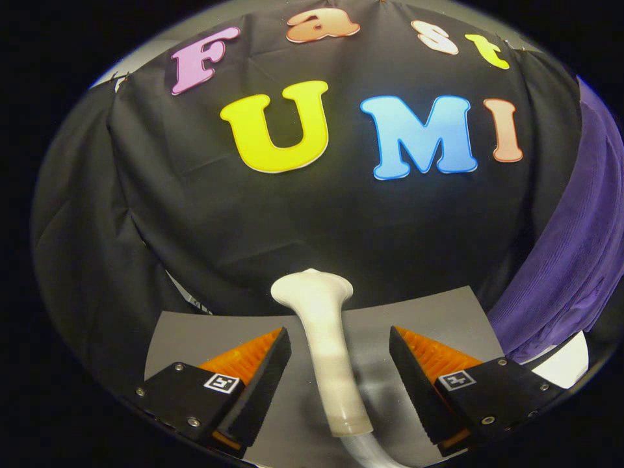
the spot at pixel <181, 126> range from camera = 47.0 centimetres
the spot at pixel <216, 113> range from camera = 47.6 centimetres
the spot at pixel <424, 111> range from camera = 45.9 centimetres
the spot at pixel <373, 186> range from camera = 60.6 centimetres
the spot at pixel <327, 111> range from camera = 49.9 centimetres
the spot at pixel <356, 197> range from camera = 62.4 centimetres
